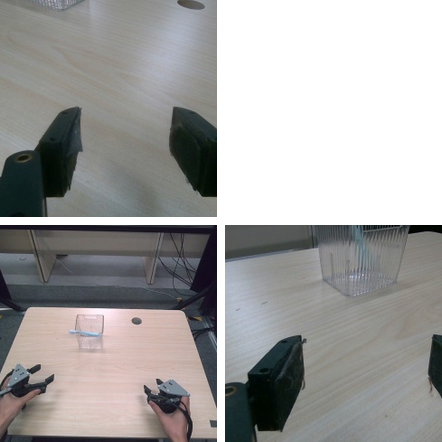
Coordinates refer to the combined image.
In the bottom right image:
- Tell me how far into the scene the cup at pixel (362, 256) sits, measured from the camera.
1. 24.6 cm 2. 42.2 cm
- 1. 24.6 cm
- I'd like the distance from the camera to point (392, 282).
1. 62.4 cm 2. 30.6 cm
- 2. 30.6 cm
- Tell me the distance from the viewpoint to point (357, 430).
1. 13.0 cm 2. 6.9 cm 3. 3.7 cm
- 1. 13.0 cm
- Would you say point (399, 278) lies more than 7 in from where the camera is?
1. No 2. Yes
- 2. Yes
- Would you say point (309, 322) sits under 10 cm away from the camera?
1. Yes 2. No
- 2. No
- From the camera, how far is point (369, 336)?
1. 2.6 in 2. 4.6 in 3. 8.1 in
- 3. 8.1 in
